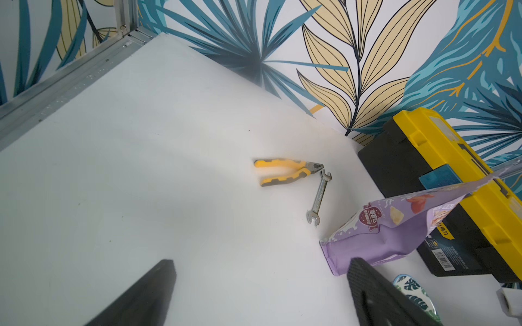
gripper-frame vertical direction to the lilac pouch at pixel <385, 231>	down
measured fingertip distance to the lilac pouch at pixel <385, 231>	232 mm
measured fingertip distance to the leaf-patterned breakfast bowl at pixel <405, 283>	356 mm
